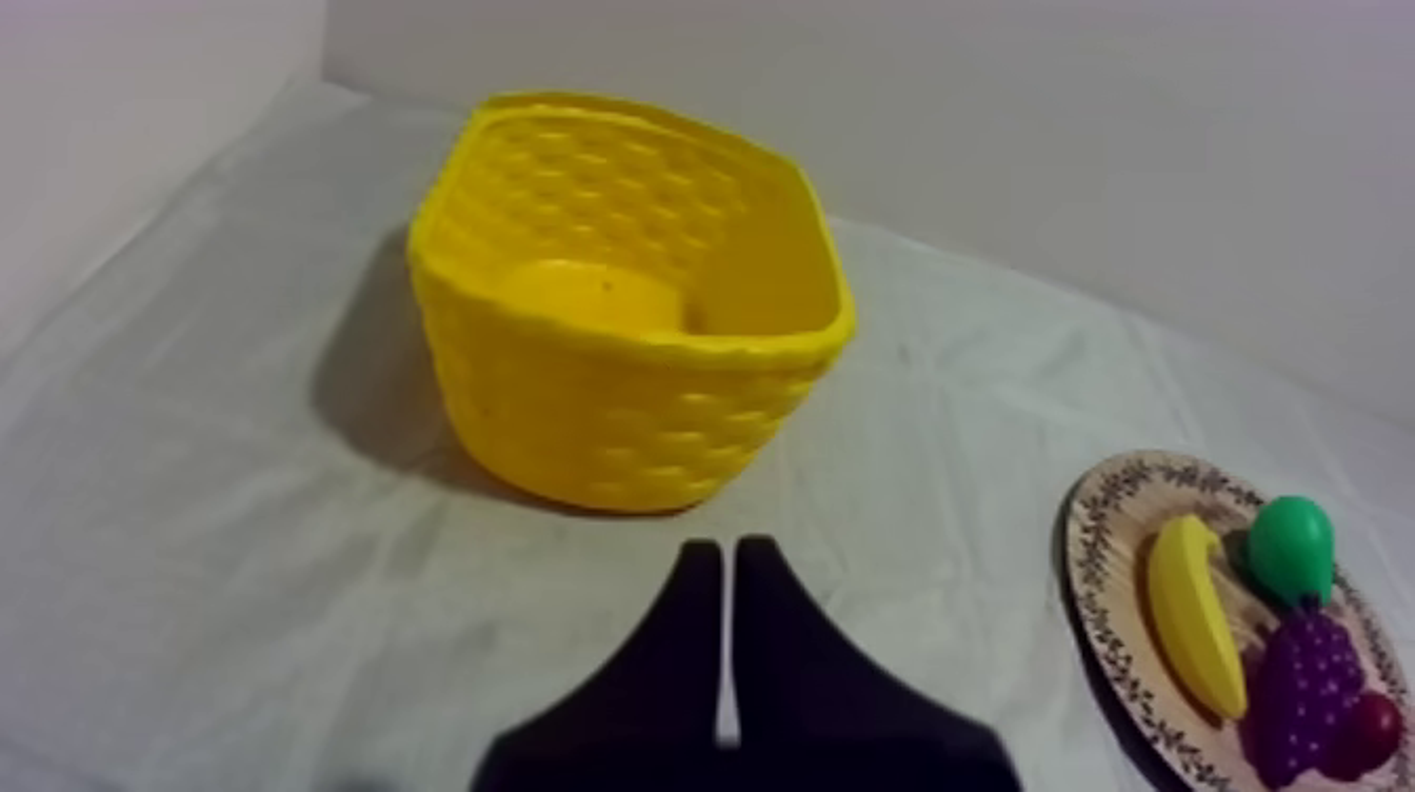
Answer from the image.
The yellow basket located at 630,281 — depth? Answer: 51.6 centimetres.
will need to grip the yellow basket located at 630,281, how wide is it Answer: 17.7 centimetres.
